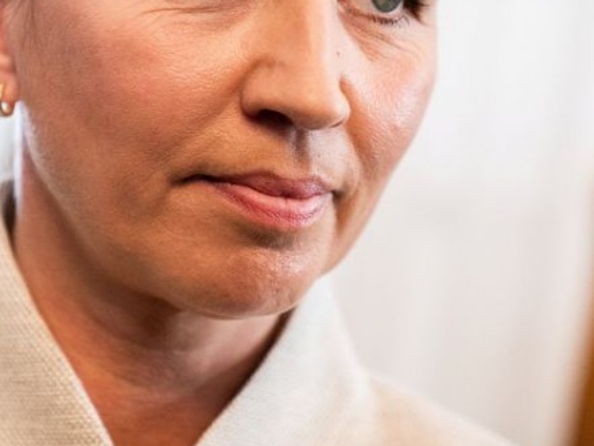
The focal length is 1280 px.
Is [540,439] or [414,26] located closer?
[414,26]

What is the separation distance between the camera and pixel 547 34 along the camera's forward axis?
2450 millimetres

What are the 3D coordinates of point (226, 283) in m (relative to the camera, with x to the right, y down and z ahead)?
(-0.05, 0.04, 0.86)

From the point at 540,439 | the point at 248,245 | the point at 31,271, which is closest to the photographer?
the point at 248,245

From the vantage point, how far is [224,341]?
3.28 ft

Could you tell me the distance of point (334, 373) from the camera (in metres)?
1.06

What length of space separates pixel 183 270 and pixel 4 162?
1.89 metres

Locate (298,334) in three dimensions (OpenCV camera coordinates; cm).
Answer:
(0, 9, 104)

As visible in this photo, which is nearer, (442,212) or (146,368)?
(146,368)

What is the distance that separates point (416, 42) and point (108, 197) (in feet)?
0.88

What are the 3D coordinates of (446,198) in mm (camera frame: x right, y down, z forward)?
(297, -48, 2541)

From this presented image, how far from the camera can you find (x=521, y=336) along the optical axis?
8.20 feet

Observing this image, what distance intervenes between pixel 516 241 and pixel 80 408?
171cm

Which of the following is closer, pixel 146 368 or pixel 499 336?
pixel 146 368

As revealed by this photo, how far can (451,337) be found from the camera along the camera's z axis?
8.39 ft

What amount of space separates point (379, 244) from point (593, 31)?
1.91ft

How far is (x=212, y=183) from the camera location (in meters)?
0.86

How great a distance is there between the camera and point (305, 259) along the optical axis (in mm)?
891

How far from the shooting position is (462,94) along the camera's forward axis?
2.49 metres

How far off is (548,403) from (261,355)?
149 centimetres

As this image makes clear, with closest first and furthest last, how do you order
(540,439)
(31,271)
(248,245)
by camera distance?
(248,245)
(31,271)
(540,439)

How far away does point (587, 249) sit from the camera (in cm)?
238

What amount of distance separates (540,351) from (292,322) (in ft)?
4.93
